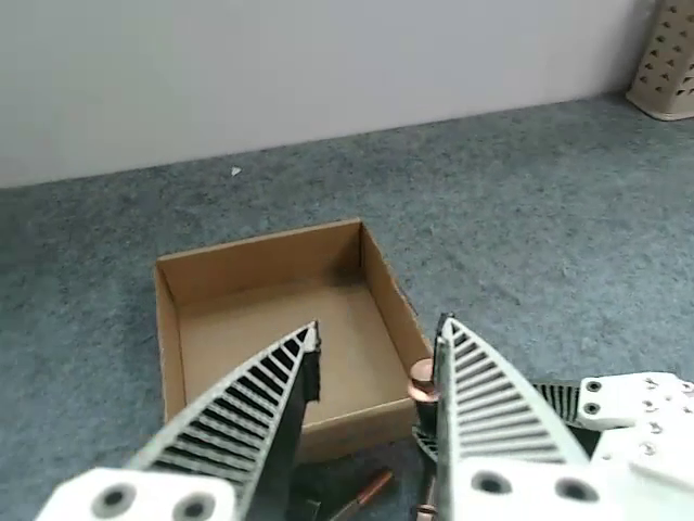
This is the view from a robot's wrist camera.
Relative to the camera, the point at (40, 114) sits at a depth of 423 mm.
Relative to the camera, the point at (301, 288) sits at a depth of 385 mm.
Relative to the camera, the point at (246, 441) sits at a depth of 90 mm.
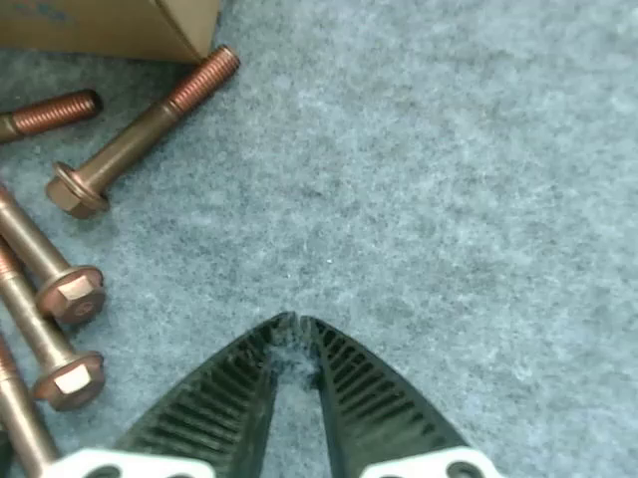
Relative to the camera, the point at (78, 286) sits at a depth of 133 mm.
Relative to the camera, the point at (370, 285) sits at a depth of 138 mm.
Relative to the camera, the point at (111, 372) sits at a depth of 143 mm.
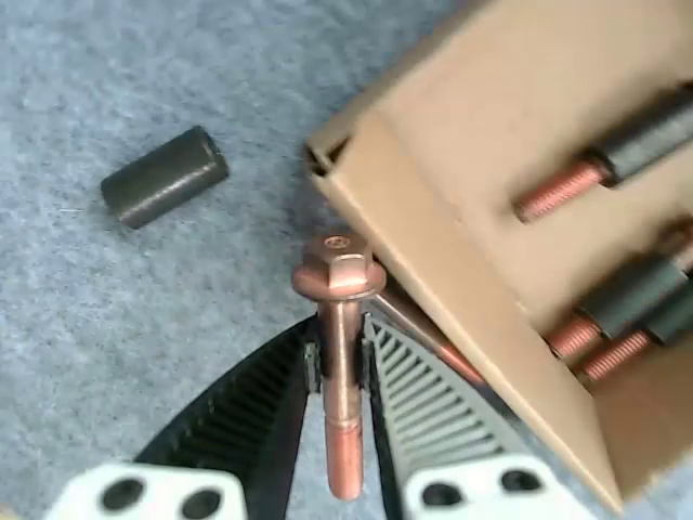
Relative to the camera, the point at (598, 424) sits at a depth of 184 mm.
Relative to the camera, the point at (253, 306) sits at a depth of 175 mm.
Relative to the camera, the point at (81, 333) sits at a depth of 169 mm.
